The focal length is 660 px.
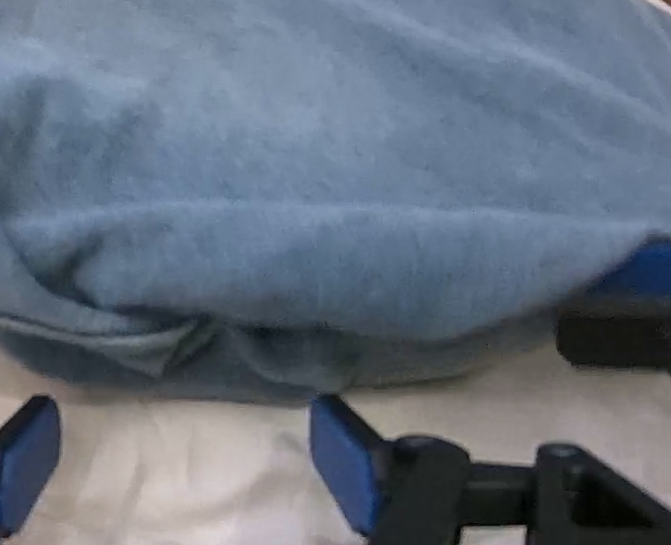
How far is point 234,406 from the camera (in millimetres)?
175

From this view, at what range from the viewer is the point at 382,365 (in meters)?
0.19

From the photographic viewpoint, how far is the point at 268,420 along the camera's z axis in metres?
0.18

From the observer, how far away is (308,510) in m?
0.17

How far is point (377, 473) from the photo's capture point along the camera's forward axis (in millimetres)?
104

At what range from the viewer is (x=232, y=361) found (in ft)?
0.55

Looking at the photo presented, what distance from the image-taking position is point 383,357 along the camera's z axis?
0.607 ft

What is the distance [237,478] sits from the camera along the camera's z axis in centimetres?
16.7

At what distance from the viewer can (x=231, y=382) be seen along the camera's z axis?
6.70 inches
